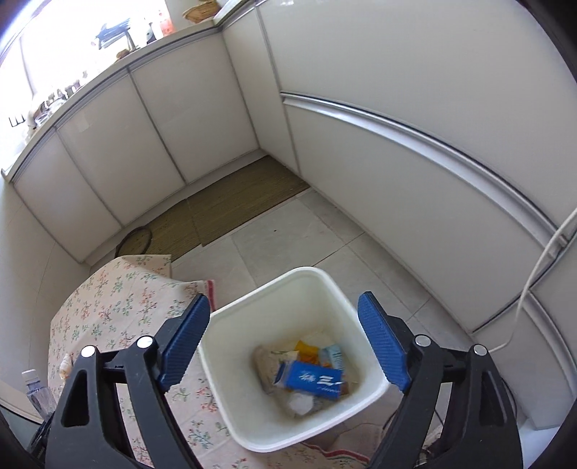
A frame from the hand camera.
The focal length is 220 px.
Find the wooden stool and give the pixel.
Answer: I can't answer that: there isn't a wooden stool in the photo.
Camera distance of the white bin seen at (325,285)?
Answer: ~318 mm
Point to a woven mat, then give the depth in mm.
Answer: (231,206), 912 mm
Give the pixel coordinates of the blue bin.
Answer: I can't answer that: there isn't a blue bin in the photo.
